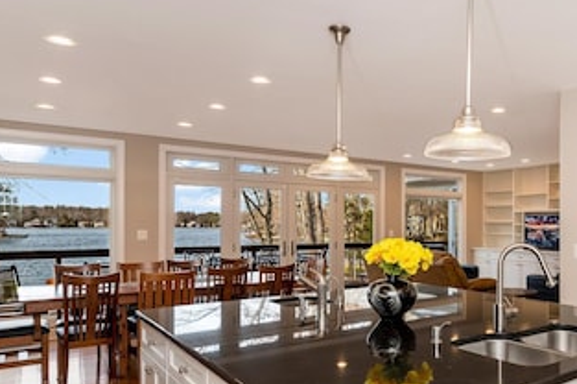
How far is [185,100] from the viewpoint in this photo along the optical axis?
16.6 feet

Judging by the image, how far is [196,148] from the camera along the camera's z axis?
23.9ft

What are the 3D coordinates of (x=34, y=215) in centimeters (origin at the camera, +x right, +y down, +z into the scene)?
(-279, 30, 667)

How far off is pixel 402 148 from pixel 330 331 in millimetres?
5487

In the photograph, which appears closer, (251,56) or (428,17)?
(428,17)

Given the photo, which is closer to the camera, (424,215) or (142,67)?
(142,67)

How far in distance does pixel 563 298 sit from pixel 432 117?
91.6 inches

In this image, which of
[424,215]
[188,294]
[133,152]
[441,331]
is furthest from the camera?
[424,215]

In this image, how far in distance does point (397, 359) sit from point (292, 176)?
6.31 m

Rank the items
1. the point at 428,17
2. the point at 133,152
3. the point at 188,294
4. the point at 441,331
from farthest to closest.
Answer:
the point at 133,152, the point at 188,294, the point at 428,17, the point at 441,331

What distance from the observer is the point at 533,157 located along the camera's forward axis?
25.1 ft

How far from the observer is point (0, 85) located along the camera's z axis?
16.2 feet

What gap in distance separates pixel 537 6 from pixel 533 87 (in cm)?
157

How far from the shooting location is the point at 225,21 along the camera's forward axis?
3075 mm

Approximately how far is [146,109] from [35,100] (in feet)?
2.99

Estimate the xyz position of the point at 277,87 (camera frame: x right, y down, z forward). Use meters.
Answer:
(-0.05, -0.86, 4.43)

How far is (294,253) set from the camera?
797 centimetres

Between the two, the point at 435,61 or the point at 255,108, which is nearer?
the point at 435,61

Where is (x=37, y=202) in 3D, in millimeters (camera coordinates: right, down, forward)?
(-2754, 153, 6676)

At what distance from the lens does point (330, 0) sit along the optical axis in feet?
8.79

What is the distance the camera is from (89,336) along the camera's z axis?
4576 mm

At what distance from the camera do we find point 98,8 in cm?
305

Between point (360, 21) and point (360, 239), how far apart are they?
5.97m
